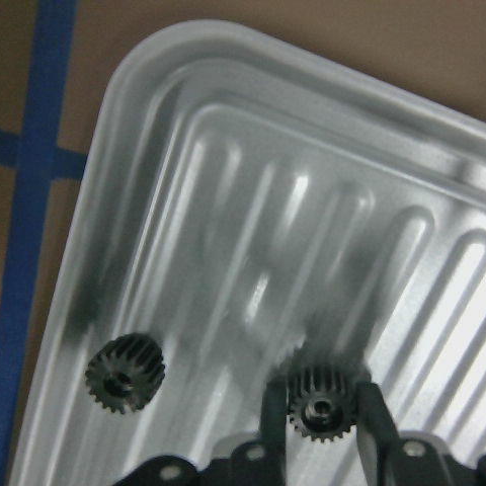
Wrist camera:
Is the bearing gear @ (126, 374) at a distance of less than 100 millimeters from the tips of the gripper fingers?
Yes
